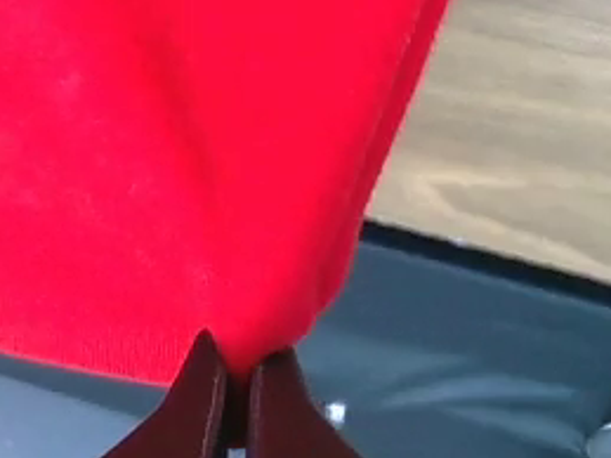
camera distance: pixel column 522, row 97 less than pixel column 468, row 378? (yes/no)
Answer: Yes
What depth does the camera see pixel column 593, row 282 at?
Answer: ~25.5 centimeters
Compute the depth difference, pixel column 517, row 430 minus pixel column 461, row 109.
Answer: ~7.4 centimeters
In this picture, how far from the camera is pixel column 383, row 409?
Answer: ~31.5 centimeters
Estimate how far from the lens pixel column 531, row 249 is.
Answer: ~25.3 centimeters
